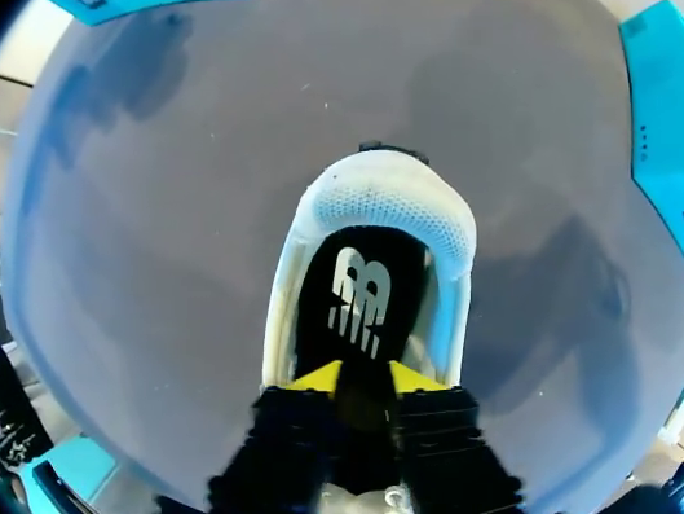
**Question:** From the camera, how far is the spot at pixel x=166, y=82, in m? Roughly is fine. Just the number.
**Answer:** 0.16

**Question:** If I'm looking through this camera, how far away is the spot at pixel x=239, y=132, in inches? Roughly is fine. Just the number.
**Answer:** 7

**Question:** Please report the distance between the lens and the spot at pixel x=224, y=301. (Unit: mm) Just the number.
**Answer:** 180

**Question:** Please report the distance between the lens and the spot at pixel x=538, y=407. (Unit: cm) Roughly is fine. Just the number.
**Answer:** 18

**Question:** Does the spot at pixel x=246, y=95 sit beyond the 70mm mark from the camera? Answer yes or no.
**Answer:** Yes

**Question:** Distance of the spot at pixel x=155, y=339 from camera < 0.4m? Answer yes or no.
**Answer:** Yes

